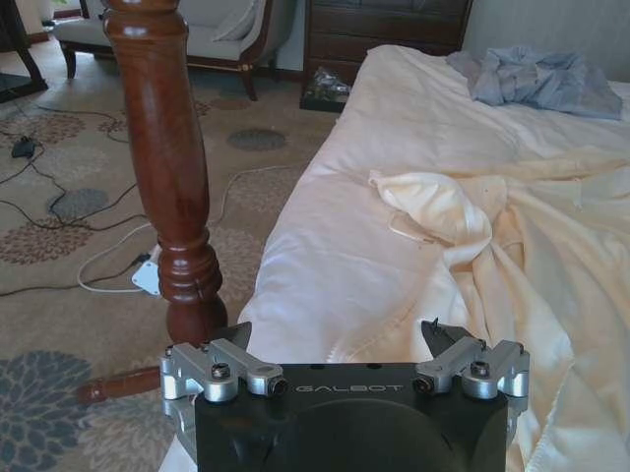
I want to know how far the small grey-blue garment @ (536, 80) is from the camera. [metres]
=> ~1.004 m.
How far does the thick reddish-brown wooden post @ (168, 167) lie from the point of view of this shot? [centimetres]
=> ~49.9 cm.
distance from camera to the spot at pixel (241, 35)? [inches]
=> ~109.7 in.
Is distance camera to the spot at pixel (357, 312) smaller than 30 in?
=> Yes.
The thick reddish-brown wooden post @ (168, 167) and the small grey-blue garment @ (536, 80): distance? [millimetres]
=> ~969 mm.
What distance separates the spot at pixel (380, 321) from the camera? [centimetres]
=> ~36.0 cm.
